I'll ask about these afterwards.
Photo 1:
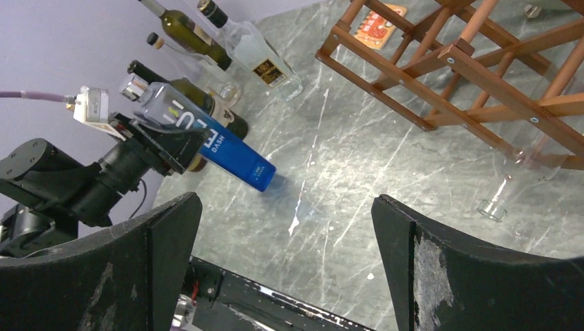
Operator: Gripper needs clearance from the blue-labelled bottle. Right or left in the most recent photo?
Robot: right
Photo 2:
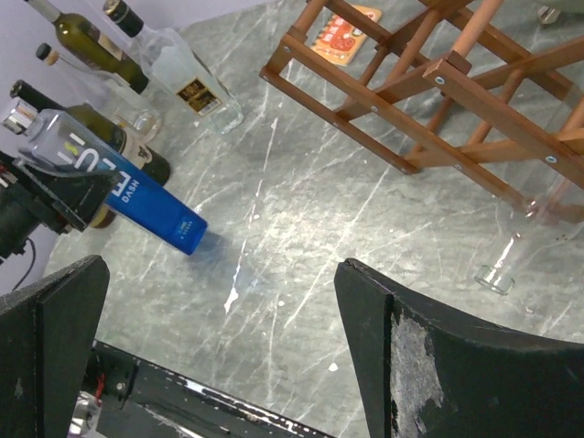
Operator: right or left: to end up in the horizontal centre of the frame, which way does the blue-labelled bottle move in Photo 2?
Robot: right
